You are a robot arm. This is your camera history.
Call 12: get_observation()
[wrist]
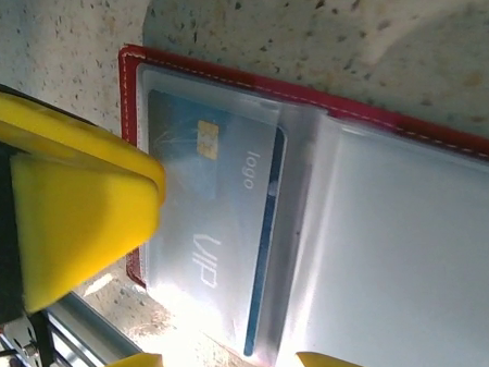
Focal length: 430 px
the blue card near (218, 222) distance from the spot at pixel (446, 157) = 3in.
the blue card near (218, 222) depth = 5in.
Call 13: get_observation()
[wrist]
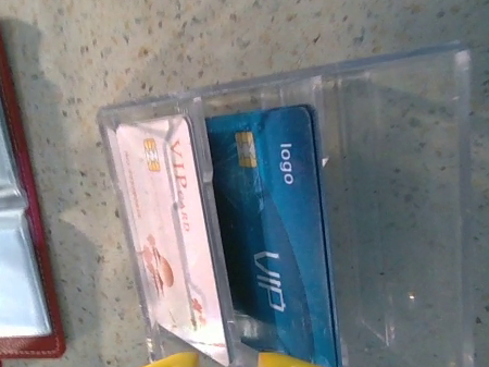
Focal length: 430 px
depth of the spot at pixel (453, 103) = 6in.
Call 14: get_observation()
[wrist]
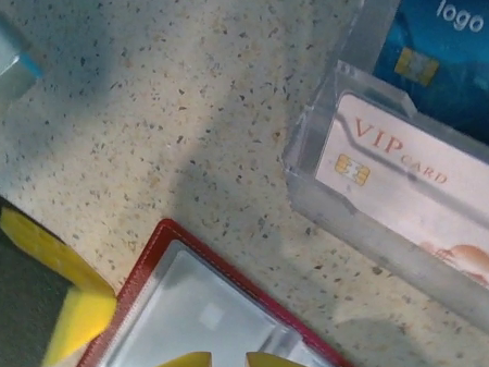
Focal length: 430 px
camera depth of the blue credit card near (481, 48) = 4in.
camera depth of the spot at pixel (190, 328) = 7in.
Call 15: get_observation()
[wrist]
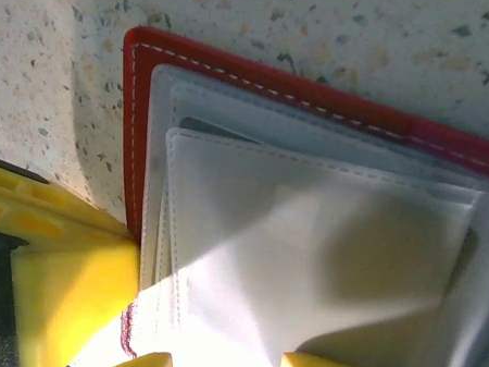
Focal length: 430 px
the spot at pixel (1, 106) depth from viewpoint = 5in.
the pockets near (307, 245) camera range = 3in.
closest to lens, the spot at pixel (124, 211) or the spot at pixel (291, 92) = The spot at pixel (291, 92).
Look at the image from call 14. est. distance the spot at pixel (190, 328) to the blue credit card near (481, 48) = 6in.
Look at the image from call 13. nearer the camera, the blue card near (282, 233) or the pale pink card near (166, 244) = The blue card.
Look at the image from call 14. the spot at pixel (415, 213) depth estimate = 5in.
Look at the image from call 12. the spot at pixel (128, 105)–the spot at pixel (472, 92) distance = 5in.
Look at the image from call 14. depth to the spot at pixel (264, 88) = 7in.
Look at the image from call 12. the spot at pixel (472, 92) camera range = 4in.
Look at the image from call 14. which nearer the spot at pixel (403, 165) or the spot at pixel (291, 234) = The spot at pixel (403, 165).
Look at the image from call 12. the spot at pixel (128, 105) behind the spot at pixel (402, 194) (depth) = 3in.
